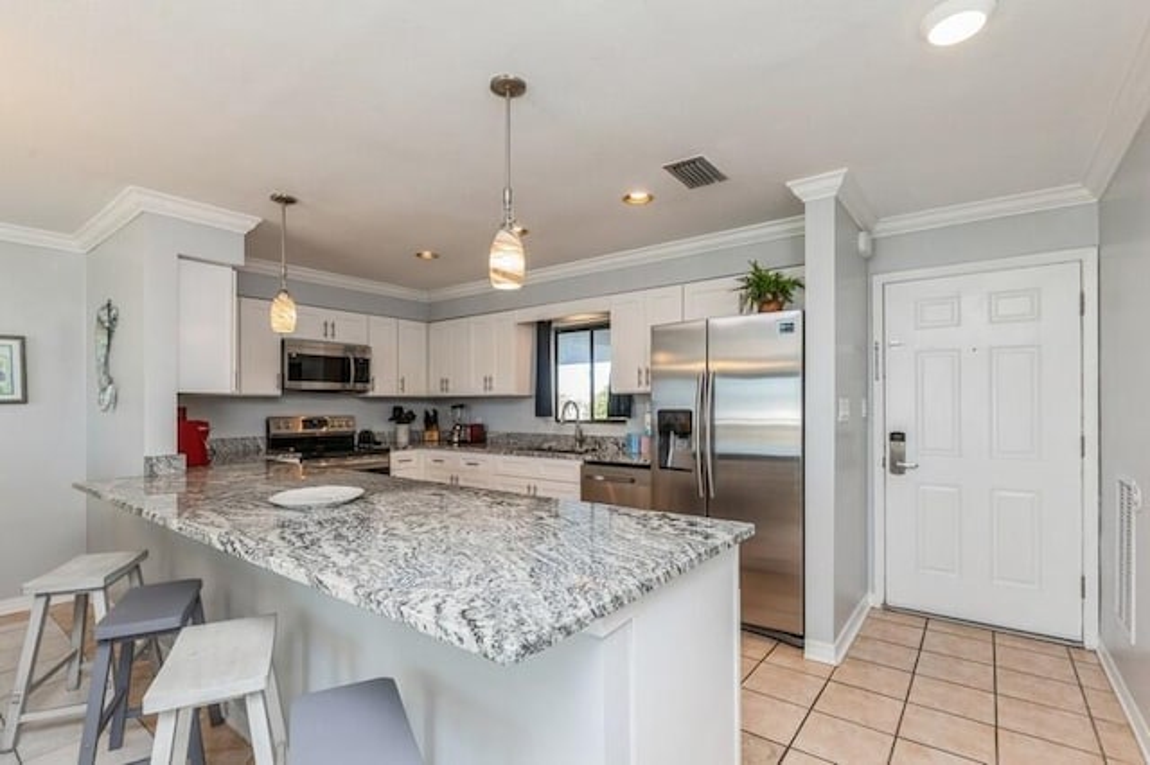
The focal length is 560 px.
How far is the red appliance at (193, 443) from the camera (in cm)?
331.2
